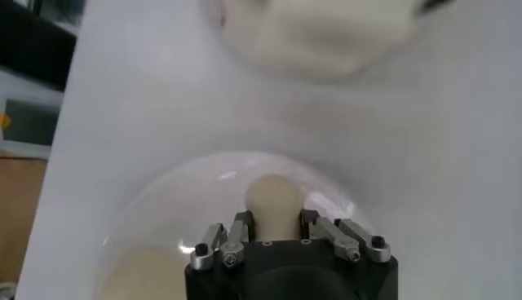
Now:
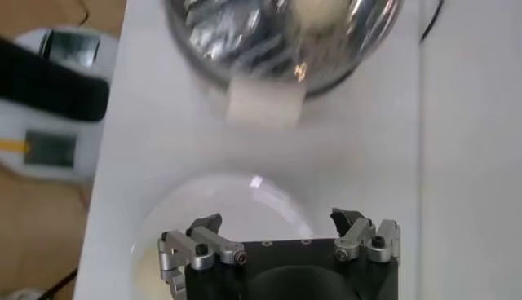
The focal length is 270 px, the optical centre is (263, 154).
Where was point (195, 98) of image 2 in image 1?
[206, 43]
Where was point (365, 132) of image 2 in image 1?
[441, 106]
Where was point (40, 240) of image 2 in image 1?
[27, 227]
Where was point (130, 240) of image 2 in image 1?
[104, 243]
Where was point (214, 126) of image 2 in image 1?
[233, 85]
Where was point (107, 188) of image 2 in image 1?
[73, 166]
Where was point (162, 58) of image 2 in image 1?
out of view
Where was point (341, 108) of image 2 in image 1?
[408, 71]
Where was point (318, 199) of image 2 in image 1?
[374, 195]
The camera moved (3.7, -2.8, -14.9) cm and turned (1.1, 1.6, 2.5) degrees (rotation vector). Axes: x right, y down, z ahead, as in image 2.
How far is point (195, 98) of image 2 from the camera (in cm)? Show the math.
Same point in image 1: (206, 43)
Lens distortion: small
Corrected for the turn = (206, 43) rotated by (-1.1, -1.6, -2.5) degrees = (194, 51)
Shift in y = 51 − 98 = -47 px
Pixels from centre = 51 − 154 = -103 px
Depth = (focal length × move down − pixels from centre × move ahead) ÷ shift = (270 × (-2.8) − (-103) × (-14.9)) ÷ (-47) = (-756 − 1534.7) ÷ (-47) = -2290.7 ÷ (-47) = 48.7 cm
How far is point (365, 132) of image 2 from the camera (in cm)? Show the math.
Same point in image 1: (441, 106)
Lens distortion: small
Corrected for the turn = (441, 106) rotated by (-1.1, -1.6, -2.5) degrees = (428, 105)
Shift in x = 428 − 365 = 63 px
Pixels from centre = 428 − 263 = 165 px
Depth = (focal length × move right − pixels from centre × move ahead) ÷ shift = (270 × 3.7 − 165 × (-14.9)) ÷ 63 = (999 − (-2458.5)) ÷ 63 = 3457.5 ÷ 63 = 54.9 cm
